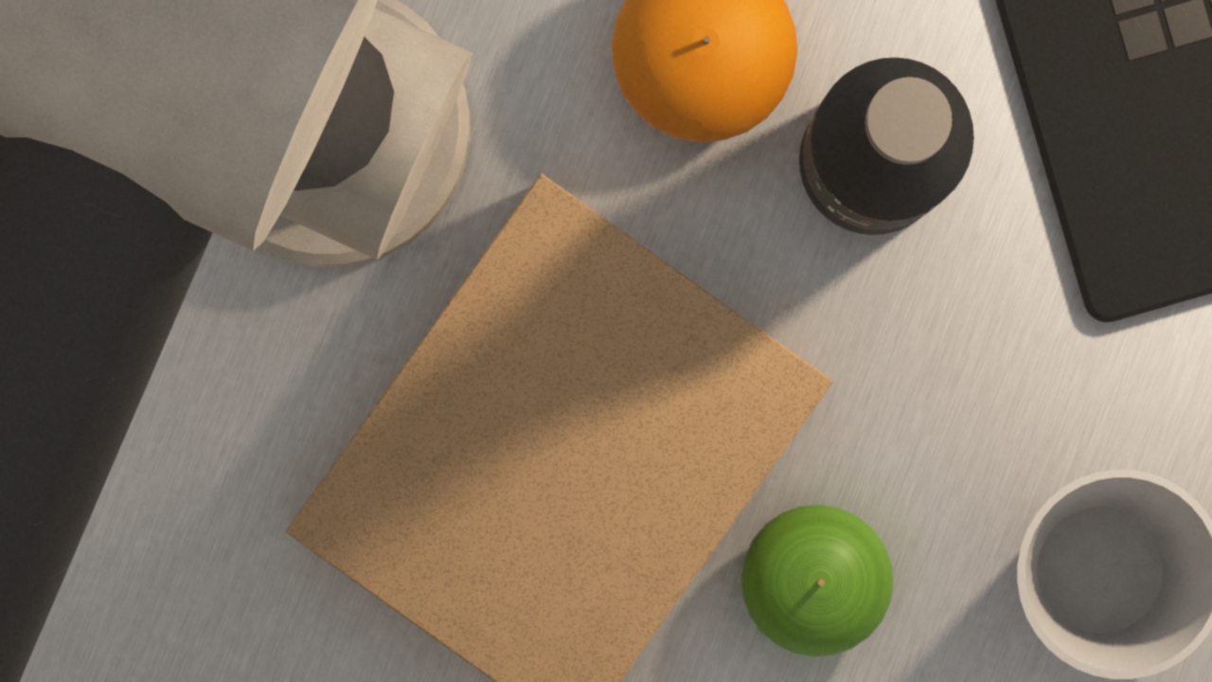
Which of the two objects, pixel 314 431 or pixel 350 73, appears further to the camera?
pixel 314 431

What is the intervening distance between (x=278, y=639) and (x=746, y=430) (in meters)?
0.21

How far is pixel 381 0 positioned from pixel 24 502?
626mm

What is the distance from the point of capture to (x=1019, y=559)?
189.4 cm

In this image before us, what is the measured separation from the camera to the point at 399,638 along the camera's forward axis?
6.494 ft

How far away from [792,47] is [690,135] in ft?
0.17

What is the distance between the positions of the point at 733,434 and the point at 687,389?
0.081 ft

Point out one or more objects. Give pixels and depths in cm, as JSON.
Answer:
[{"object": "bottle", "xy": [885, 146], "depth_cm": 175.3}]

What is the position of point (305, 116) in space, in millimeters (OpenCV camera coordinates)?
(-79, -59, 1298)

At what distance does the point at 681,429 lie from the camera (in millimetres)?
1926

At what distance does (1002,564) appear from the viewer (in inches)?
77.97

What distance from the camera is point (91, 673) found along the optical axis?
1979mm

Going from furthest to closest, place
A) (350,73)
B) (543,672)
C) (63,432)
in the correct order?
(543,672) → (350,73) → (63,432)

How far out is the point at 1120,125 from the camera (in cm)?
197.3

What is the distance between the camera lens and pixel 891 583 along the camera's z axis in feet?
6.38

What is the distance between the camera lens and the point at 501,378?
6.320 feet

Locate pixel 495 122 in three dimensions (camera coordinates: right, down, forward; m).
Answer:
(-0.044, -0.088, 1.985)

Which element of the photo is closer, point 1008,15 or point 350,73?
point 350,73
